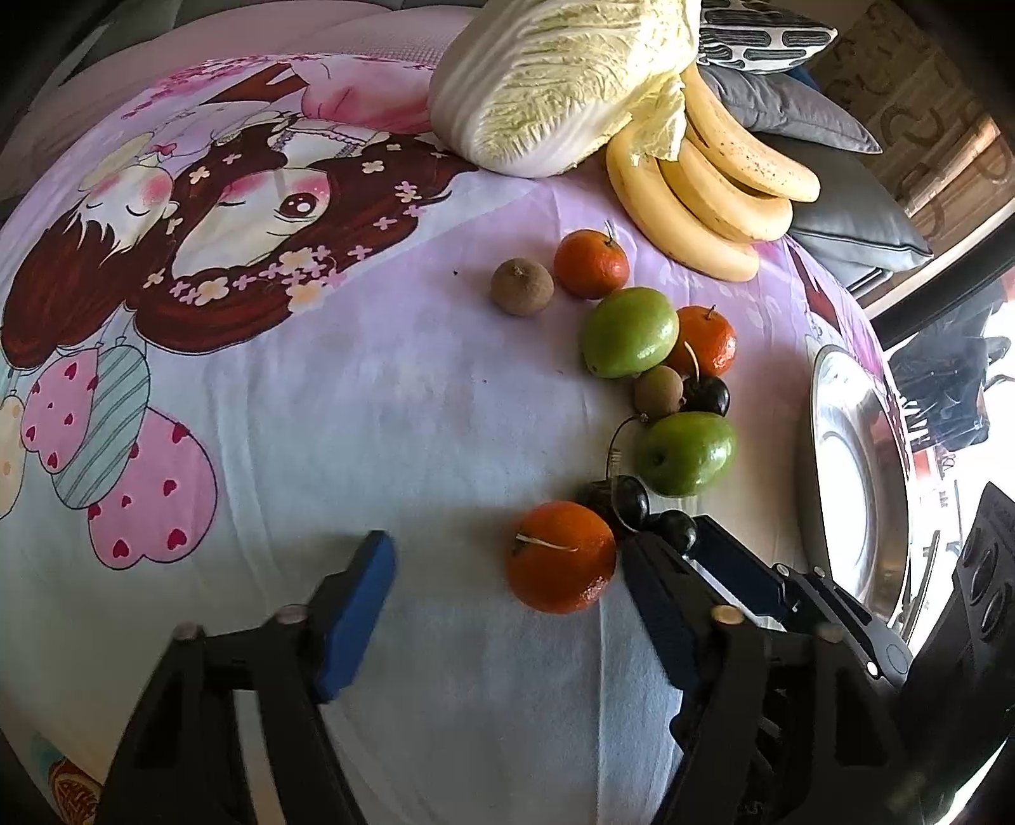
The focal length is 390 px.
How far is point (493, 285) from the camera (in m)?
0.16
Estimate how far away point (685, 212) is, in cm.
20.5
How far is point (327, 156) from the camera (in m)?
0.17
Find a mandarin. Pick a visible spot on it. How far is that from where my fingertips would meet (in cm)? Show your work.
Where the fingertips would meet: at (505, 538), depth: about 13.1 cm
Mandarin: at (562, 559), depth: about 11.1 cm
Forward = object depth - fingertip depth = 11.1 - 13.1 = -2.0 cm
Right of the fingertips: about 1.7 cm
Down from the fingertips: about 0.2 cm
Straight-line distance = sqrt(forward^2 + right^2 + down^2) = sqrt((-2.0)^2 + 1.7^2 + 0.2^2) = 2.6 cm
